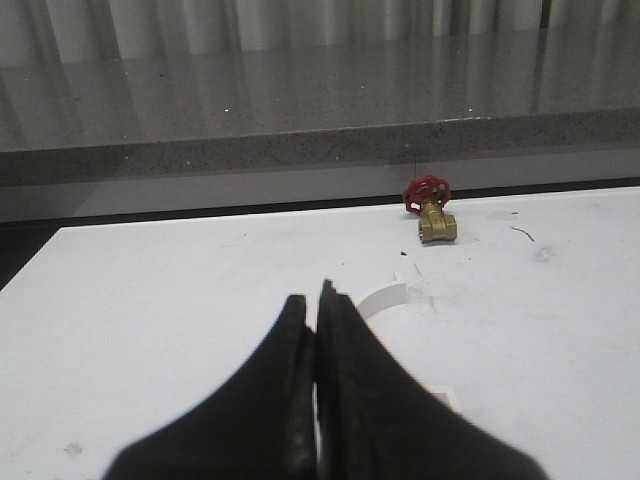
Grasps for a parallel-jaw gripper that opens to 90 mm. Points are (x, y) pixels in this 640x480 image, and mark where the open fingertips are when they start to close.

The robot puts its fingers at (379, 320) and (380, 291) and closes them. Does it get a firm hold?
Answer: Yes

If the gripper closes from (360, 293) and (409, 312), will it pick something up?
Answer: Yes

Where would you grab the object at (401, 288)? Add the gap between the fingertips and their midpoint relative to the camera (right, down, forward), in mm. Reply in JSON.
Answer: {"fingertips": [[350, 291], [414, 316]], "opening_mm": 61, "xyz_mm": [49, 70, 401]}

